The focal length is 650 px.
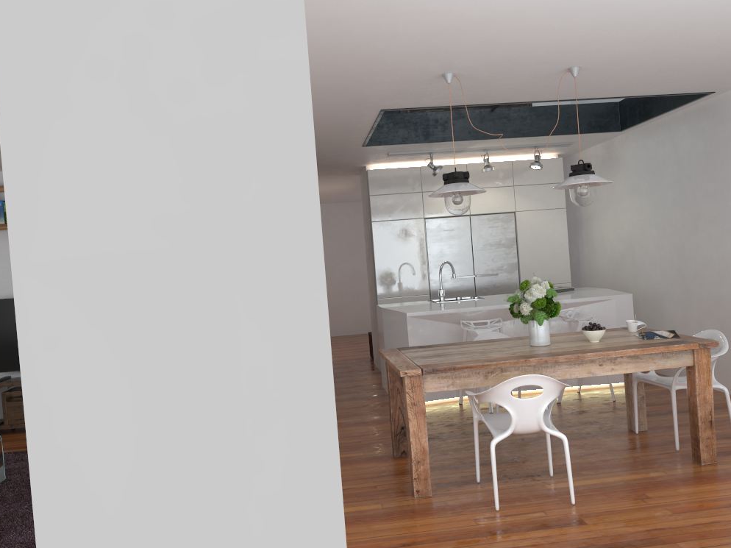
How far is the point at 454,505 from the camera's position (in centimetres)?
353

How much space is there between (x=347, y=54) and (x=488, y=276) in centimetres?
474

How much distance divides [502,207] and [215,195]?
21.5 ft

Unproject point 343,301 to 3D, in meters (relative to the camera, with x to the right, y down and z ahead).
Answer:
(-0.41, 0.51, 12.32)

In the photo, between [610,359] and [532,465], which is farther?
[532,465]

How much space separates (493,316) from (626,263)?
2.08 metres

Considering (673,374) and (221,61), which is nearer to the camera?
(221,61)

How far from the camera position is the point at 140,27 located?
1.68 meters

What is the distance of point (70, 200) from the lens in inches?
65.6

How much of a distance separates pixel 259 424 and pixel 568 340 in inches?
120

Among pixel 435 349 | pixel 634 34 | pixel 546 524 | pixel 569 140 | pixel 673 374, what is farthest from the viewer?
pixel 569 140

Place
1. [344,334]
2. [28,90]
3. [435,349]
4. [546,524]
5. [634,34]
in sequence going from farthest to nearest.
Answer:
1. [344,334]
2. [435,349]
3. [634,34]
4. [546,524]
5. [28,90]

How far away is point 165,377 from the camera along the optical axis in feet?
5.56

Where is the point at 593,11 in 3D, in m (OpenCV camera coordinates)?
(1.13, -1.30, 3.23)

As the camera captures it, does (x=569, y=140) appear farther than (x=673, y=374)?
Yes

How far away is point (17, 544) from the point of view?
11.2ft

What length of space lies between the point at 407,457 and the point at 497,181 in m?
4.37

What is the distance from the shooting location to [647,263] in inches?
263

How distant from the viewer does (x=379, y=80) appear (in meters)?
4.18

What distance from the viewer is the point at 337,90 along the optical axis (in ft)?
14.3

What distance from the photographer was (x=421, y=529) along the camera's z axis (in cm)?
326

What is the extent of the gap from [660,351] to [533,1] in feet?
6.86

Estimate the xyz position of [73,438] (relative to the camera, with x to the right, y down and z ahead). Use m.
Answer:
(-0.75, 0.42, 1.67)
